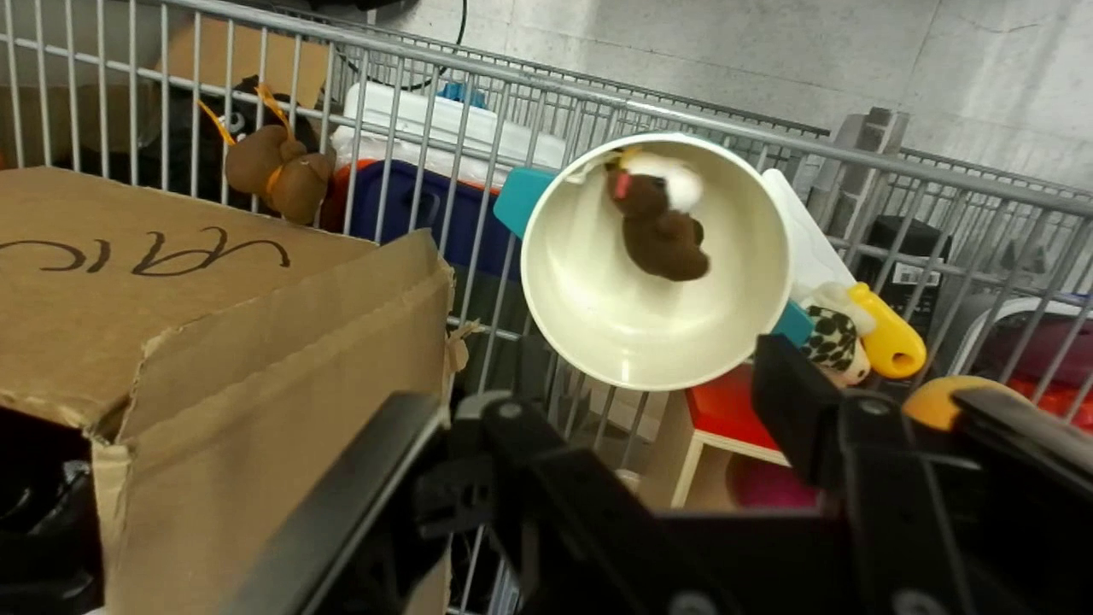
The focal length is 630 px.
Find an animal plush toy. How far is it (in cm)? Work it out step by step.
Pixel: (271, 167)
Endpoints: (229, 185), (289, 132)
Apparent size = √((289 − 229)² + (185 − 132)²) = 80 px
Actual size ≈ 4.6 cm
Distance = focal length × actual size / apparent size = 630 × 4.6 / 80 = 36.2 cm
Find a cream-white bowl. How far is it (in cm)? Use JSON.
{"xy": [654, 334], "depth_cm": 34.1}
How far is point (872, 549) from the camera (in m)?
0.077
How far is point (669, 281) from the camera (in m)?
0.341
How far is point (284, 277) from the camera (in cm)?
30.3
